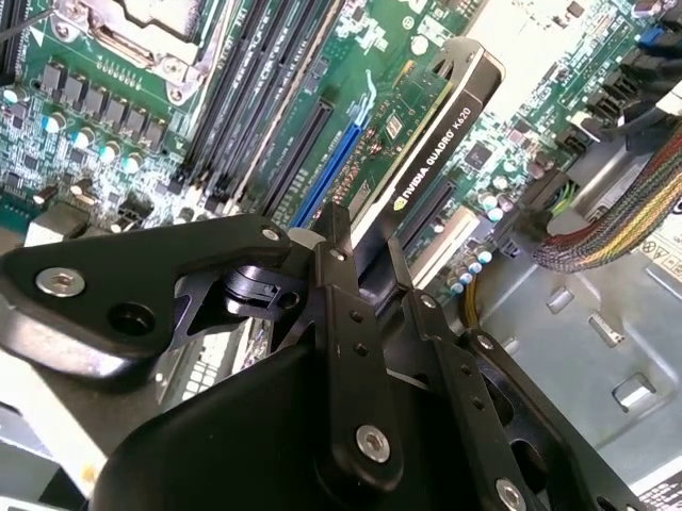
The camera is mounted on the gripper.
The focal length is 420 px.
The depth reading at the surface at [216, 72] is 0.21 m.
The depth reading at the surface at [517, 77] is 0.21 m.
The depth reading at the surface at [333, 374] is 0.07 m.
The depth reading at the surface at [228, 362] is 0.22 m.
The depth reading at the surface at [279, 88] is 0.21 m.
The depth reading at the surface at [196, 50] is 0.20 m.
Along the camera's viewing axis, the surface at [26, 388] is 0.06 m out.
